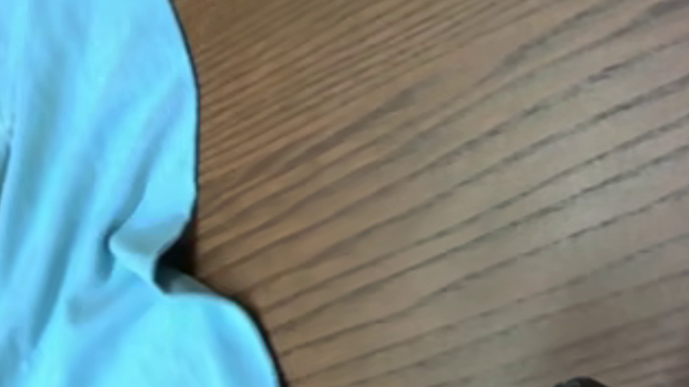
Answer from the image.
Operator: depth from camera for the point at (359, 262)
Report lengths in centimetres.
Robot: 27
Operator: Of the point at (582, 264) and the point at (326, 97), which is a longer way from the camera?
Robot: point at (326, 97)
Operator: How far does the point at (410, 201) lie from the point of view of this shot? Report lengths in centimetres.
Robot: 26
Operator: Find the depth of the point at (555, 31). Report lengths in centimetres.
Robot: 24
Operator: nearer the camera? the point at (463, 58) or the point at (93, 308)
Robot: point at (463, 58)
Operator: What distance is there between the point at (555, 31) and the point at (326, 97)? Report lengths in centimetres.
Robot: 8
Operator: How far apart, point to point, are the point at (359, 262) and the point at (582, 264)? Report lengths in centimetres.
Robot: 7
